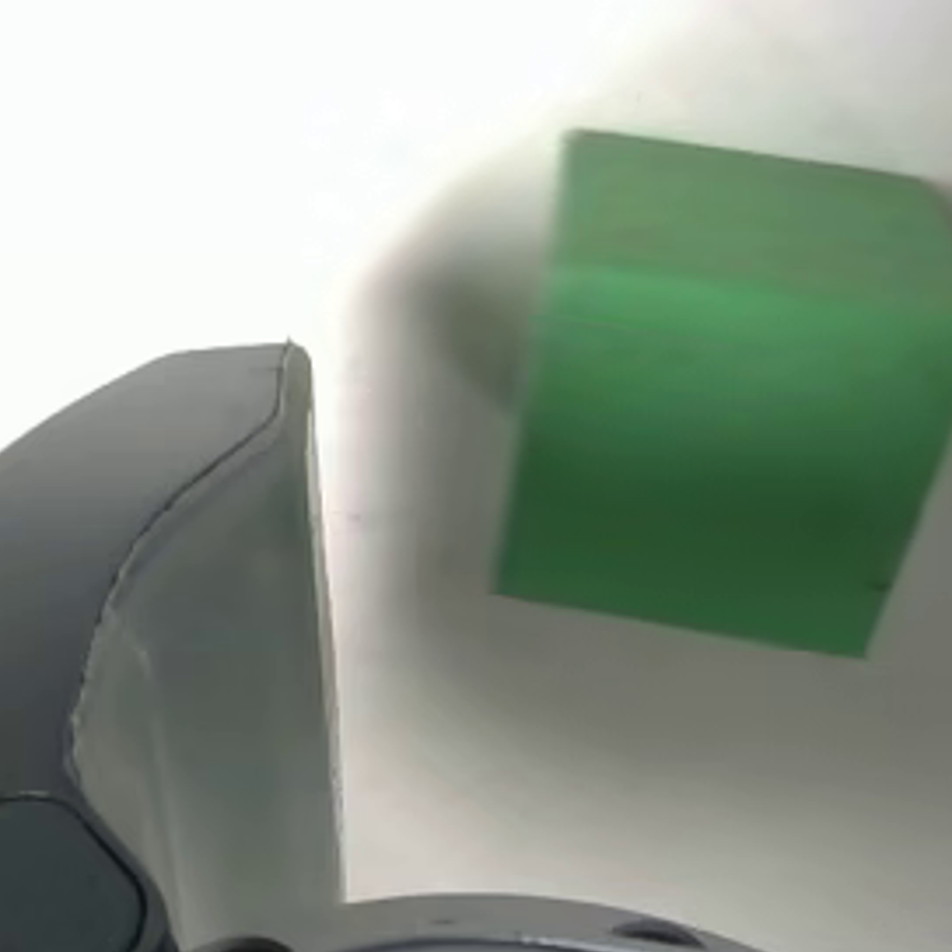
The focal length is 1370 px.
(1) How wide must the gripper open to fit around the green cube near column 761, row 323?
Options: 0.112 m | 0.067 m | 0.024 m | 0.040 m
Solution: 0.040 m
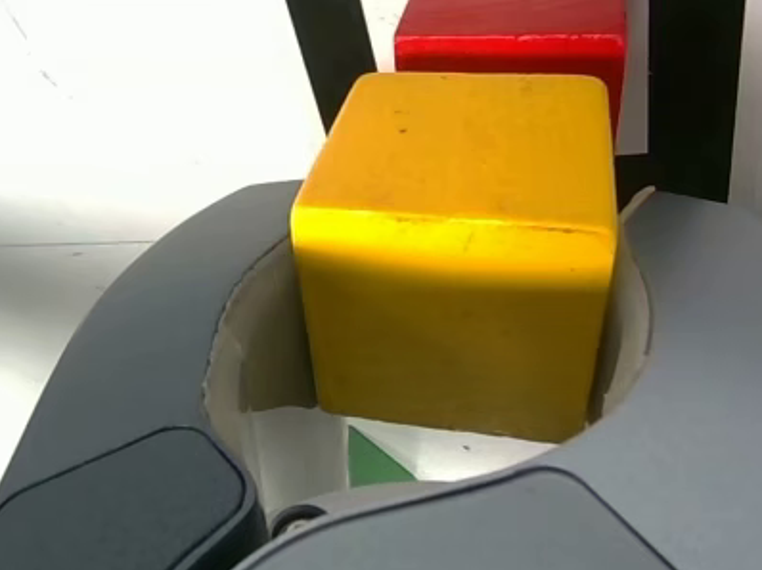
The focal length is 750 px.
(2) How wide must the gripper open to fit around the yellow cube near column 454, row 217?
Options: 0.019 m | 0.039 m
Solution: 0.039 m
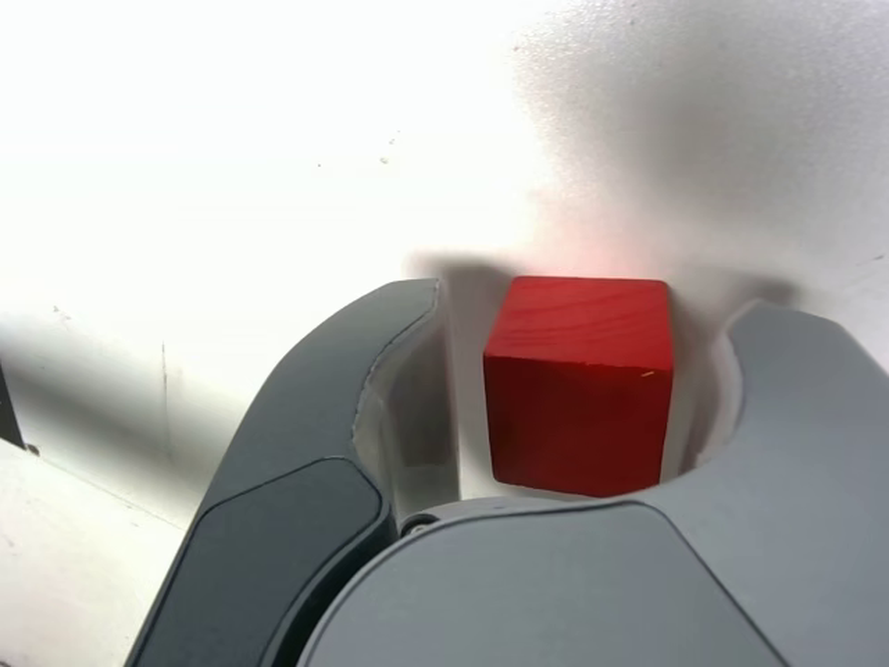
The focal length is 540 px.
(3) How wide must the gripper open to fit around the red cube near column 578, row 353?
Options: 0.039 m | 0.059 m
Solution: 0.039 m
